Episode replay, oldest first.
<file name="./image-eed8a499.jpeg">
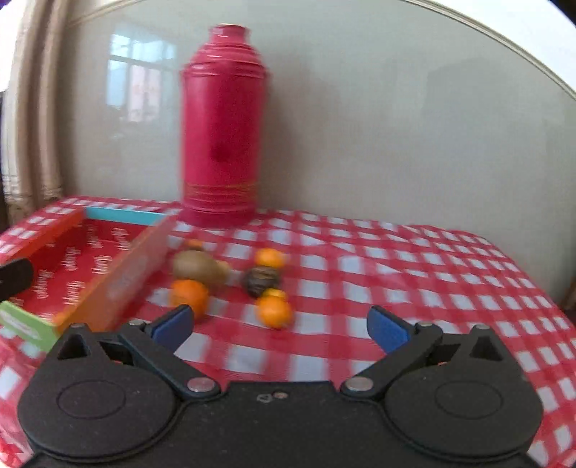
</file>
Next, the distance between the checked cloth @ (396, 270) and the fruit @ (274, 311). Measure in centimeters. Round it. ~22 cm
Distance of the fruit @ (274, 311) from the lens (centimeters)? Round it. ~25 cm
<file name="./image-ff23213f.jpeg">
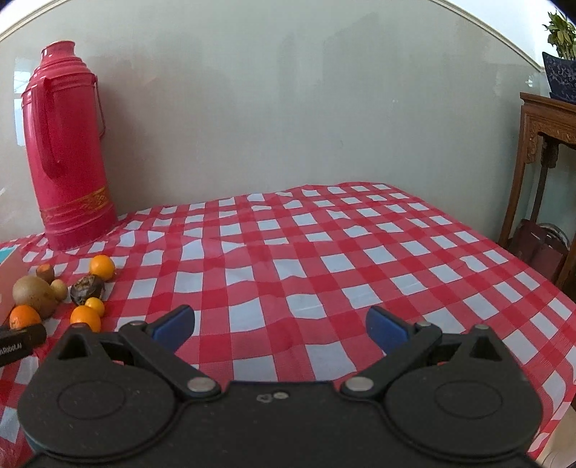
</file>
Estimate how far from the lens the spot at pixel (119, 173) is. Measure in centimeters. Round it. ~46 cm
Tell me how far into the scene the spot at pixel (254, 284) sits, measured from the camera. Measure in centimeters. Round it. ~27 cm
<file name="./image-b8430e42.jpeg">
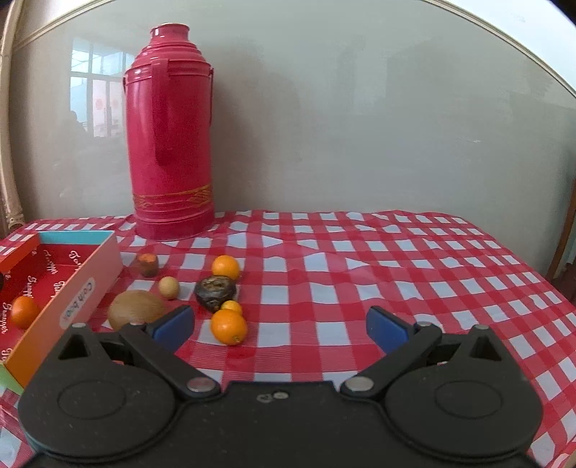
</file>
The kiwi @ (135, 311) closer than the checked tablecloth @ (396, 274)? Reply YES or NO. YES
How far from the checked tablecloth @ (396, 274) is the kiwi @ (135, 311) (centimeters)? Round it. ~31 cm
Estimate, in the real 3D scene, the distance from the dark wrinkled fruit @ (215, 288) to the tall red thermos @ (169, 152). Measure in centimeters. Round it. ~22 cm
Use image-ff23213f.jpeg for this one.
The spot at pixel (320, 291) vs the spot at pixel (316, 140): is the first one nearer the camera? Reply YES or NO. YES
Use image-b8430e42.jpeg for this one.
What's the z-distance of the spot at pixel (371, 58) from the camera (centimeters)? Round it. ~43 cm
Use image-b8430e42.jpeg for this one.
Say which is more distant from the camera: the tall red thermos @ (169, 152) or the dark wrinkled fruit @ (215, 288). The tall red thermos
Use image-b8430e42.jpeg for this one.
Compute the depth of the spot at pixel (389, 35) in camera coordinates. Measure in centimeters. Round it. ~40 cm
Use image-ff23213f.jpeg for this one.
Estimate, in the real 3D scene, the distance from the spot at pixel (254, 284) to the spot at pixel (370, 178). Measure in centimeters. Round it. ~44 cm
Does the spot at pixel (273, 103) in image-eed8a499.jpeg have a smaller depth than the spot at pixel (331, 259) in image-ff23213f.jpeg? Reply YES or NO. NO
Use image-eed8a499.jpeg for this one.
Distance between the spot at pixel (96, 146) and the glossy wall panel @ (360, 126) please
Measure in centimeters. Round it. ~66 cm
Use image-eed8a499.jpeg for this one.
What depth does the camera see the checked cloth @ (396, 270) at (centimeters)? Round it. ~37 cm
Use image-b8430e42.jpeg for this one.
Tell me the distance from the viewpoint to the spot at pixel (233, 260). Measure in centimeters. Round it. ~31 cm
